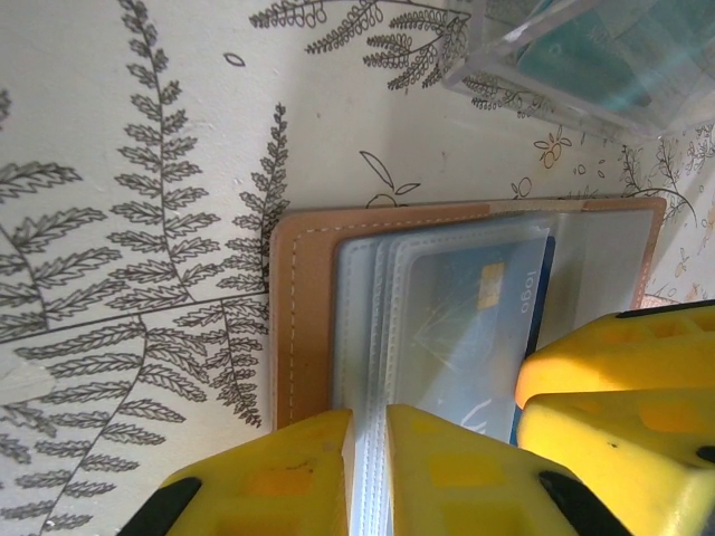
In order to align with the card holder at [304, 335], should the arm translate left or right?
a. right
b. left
b

